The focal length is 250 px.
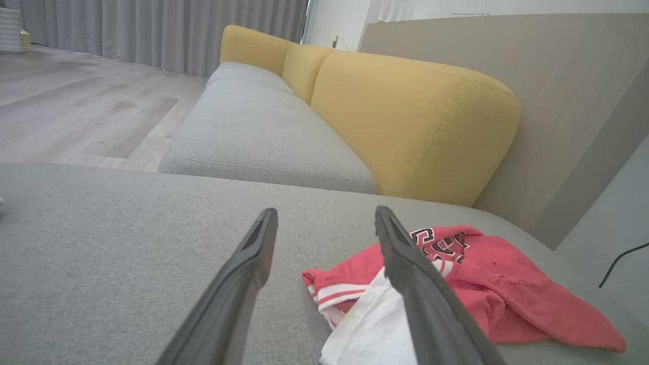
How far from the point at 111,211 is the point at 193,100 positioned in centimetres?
222.4

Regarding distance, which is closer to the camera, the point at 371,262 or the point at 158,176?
the point at 371,262

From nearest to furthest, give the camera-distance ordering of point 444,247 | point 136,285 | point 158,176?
1. point 136,285
2. point 444,247
3. point 158,176

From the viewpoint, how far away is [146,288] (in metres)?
0.207

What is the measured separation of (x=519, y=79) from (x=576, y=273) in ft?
1.881

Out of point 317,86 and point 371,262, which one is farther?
point 317,86

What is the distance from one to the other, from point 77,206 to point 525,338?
1.736 ft

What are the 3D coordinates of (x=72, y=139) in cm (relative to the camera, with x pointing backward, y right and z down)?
(-107.0, -114.4, -24.5)

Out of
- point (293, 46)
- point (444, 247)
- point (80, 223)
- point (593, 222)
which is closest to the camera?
point (80, 223)

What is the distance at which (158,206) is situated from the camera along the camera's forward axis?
0.304 m

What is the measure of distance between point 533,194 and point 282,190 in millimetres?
695

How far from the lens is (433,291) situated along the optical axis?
66 millimetres

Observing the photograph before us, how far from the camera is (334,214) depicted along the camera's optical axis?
0.393 meters

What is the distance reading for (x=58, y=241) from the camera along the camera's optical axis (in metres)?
0.223

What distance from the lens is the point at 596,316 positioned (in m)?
0.301

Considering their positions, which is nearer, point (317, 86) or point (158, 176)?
point (158, 176)

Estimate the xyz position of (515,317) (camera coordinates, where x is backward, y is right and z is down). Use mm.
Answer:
(-273, 219, 142)

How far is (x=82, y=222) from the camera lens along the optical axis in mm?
251

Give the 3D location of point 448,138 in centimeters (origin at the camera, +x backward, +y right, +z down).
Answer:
(-62.6, 31.6, -14.0)

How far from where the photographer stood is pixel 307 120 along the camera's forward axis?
3.142ft

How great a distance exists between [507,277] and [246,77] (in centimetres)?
171.5

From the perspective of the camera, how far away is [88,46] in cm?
270.9

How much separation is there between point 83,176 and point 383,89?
799mm
